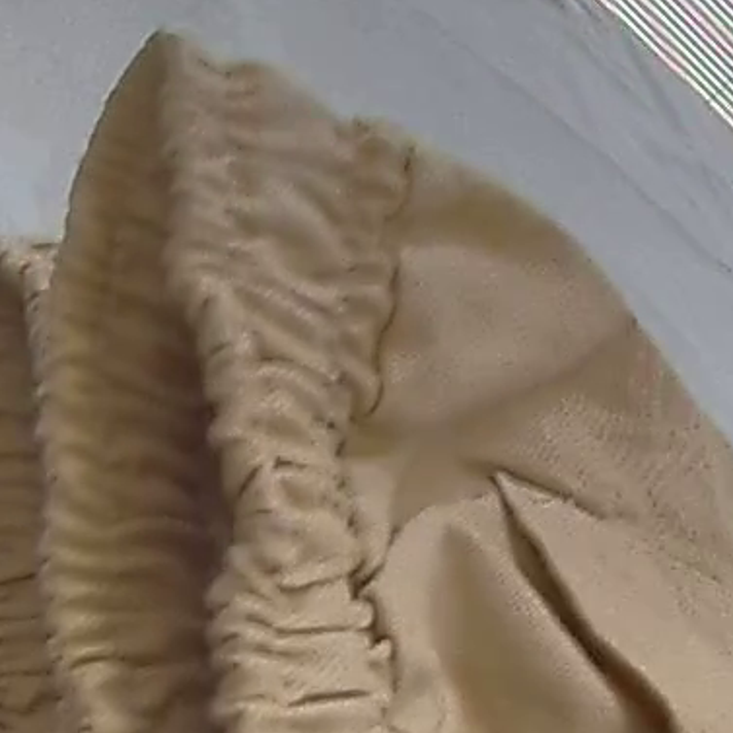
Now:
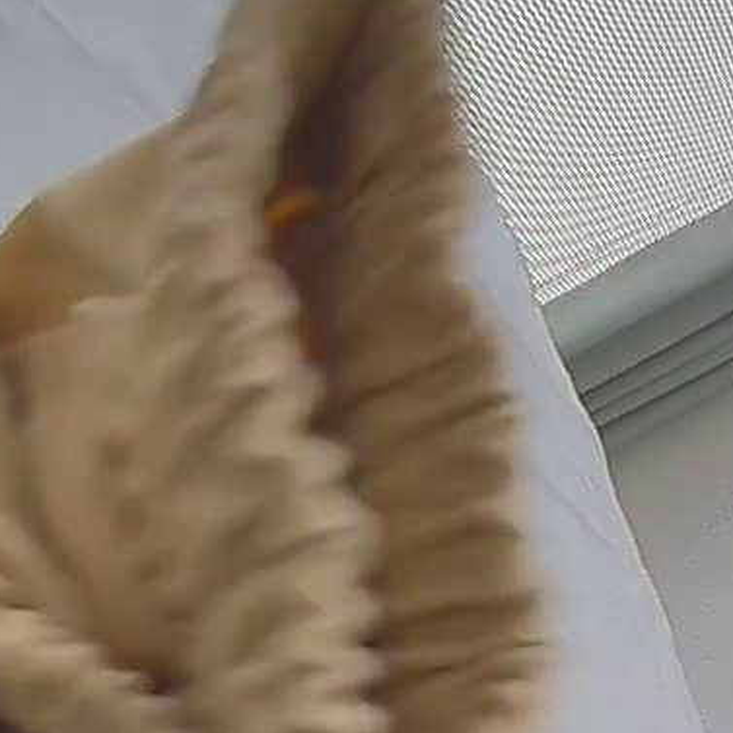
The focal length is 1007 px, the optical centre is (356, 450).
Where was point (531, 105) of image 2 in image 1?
out of view
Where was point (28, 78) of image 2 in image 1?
out of view
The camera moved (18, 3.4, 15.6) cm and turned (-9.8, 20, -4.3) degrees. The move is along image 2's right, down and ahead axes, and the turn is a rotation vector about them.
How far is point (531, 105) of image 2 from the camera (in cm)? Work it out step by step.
In image 1: out of view, so can't triangulate
Depth: about 146.4 cm
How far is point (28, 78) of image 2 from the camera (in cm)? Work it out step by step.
In image 1: out of view, so can't triangulate
Depth: about 39.1 cm
